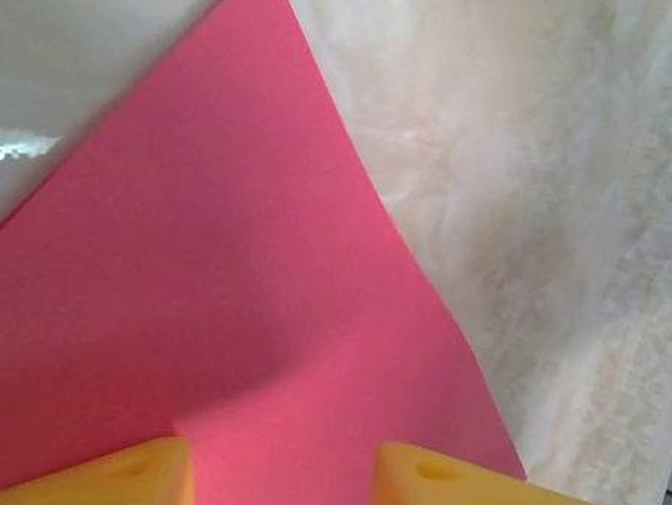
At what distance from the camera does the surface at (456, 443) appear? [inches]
6.6 in
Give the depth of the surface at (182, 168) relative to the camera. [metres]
0.080 m
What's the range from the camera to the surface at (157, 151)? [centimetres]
7.6 cm
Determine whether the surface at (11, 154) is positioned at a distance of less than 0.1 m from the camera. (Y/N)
Y
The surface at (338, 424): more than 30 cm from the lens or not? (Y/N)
N
